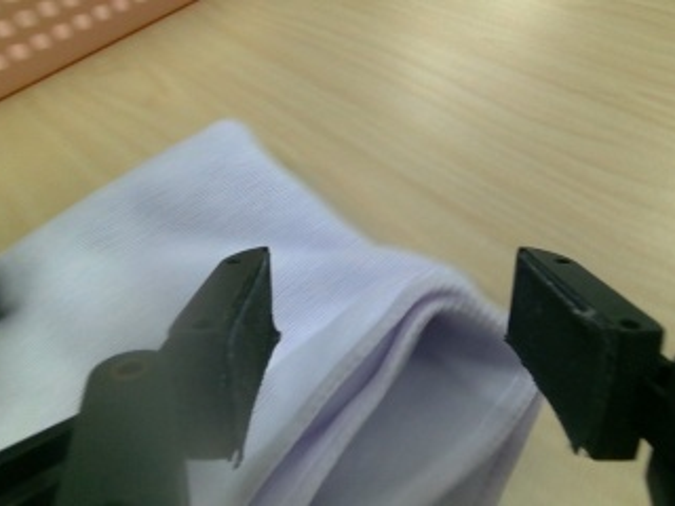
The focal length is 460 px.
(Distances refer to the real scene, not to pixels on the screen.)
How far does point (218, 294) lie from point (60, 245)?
183 mm

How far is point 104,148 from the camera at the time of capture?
0.895 ft

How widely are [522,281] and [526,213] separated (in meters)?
0.13

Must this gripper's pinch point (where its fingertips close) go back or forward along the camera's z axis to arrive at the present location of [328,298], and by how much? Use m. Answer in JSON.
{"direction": "forward", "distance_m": 0.078}

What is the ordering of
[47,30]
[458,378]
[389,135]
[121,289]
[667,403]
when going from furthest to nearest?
[47,30] → [389,135] → [121,289] → [458,378] → [667,403]

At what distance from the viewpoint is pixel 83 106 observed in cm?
30.0

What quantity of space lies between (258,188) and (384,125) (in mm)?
84

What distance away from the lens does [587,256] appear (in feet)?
0.64

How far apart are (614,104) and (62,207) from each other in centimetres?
30.7

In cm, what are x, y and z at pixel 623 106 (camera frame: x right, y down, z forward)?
(15.9, -8.1, 24.8)

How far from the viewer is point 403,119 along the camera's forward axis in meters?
0.26

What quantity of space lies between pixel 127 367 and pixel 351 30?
1.013 ft

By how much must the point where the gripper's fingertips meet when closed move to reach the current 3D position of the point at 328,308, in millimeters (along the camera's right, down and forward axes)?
(-16, 16, 74)

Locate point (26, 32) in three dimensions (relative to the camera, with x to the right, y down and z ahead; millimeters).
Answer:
(-199, -141, 297)

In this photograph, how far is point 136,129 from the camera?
0.28m

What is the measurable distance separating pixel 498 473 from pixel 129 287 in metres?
0.17

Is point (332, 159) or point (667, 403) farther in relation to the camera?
point (332, 159)

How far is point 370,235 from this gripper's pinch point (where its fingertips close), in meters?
0.10

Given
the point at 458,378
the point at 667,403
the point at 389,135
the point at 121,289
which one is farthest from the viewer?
the point at 389,135

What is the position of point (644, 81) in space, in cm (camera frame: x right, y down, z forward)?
(17.8, -10.0, 25.8)

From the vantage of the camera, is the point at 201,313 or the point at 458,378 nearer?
the point at 201,313

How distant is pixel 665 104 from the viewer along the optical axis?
24.6 centimetres

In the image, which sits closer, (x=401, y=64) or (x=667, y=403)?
(x=667, y=403)

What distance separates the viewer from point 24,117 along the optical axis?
0.30m

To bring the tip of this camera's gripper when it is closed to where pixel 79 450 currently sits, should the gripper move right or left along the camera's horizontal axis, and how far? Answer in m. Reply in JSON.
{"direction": "left", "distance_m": 0.042}

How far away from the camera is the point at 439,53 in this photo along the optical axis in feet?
0.96

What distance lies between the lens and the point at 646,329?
67 millimetres
